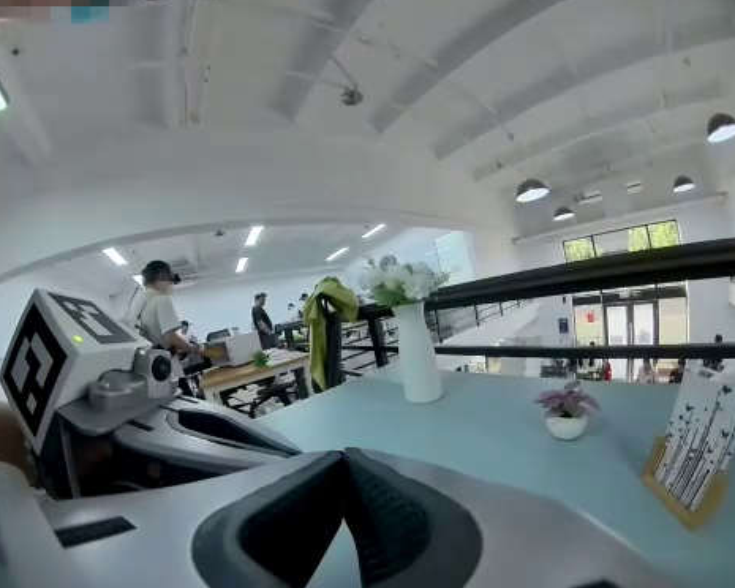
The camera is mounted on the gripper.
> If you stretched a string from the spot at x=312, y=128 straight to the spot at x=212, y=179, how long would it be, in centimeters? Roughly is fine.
Around 152 cm.
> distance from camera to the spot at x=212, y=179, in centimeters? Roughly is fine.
The spot at x=212, y=179 sits about 203 cm away.
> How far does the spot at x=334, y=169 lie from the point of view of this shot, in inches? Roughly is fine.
The spot at x=334, y=169 sits about 114 in away.
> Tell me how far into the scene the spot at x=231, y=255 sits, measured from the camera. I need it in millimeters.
Somewhere near 4285 mm.
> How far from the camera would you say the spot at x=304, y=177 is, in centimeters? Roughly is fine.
I'd say 262 cm.
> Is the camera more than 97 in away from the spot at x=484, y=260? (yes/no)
Yes.
